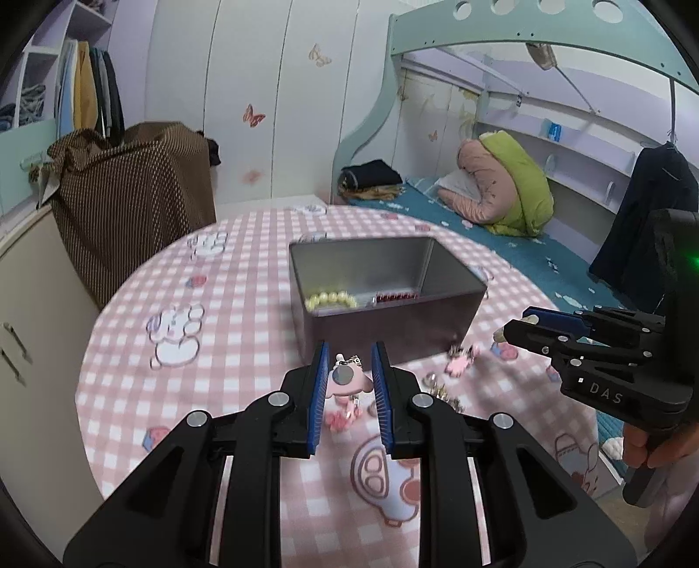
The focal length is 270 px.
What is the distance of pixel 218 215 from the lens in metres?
1.230

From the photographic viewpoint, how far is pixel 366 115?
4.600 ft

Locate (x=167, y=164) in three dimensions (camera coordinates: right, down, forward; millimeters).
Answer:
(-493, -317, 554)

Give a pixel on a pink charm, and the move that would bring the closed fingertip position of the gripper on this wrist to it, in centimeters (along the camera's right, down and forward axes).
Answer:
[347,379], offset (-0.1, 1.2, -0.9)

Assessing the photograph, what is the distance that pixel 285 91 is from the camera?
1150 millimetres

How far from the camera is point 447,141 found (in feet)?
5.562

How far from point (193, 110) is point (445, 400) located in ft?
5.054

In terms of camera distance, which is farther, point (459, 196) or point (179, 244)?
point (459, 196)

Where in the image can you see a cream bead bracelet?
[331,299]

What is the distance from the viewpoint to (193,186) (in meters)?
0.764

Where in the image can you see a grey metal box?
[437,306]

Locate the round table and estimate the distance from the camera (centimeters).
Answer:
(144, 271), 27.6 centimeters

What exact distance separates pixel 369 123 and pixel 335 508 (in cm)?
170.3

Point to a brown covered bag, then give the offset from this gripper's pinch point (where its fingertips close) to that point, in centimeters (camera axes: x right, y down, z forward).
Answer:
[131,201], offset (-60.9, -25.7, 41.0)

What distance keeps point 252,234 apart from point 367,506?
14.42 inches

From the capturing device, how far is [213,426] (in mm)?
66

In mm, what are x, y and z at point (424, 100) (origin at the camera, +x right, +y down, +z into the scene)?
(503, -1208, 1453)

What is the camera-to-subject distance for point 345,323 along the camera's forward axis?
162 mm

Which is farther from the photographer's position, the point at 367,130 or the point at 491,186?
the point at 367,130

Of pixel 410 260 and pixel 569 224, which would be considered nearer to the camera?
pixel 410 260

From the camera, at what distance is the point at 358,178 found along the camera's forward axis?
136.3cm

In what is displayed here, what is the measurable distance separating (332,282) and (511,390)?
19.5cm
